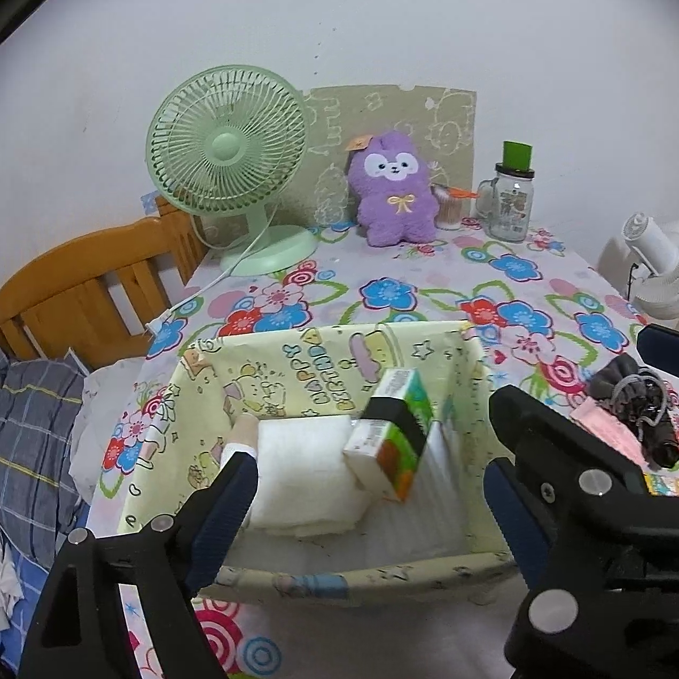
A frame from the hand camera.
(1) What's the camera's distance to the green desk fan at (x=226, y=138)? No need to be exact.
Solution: 29 cm
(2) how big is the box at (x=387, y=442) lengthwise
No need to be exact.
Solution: 8 cm
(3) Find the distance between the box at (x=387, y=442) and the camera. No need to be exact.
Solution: 18 cm
